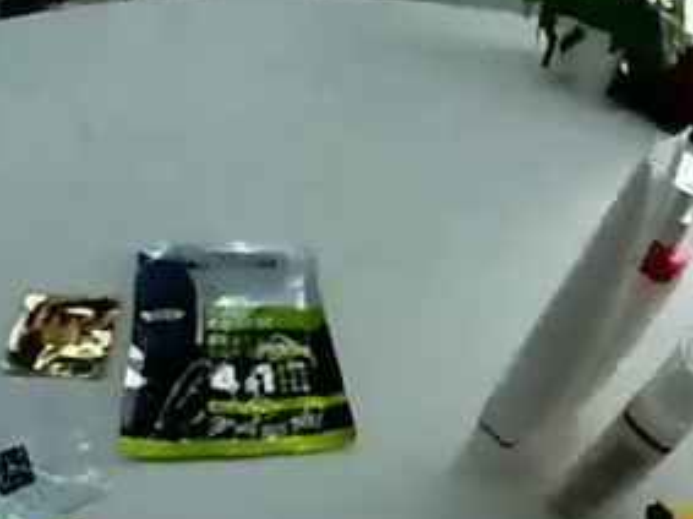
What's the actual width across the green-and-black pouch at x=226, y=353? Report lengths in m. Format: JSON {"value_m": 0.115}
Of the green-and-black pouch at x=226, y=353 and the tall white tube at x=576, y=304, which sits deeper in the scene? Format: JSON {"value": "green-and-black pouch"}
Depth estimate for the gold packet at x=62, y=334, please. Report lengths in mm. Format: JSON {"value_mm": 265}
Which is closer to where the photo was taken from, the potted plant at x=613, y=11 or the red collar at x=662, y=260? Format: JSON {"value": "red collar"}
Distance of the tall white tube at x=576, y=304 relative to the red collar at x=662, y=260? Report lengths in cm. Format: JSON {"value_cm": 6.5}
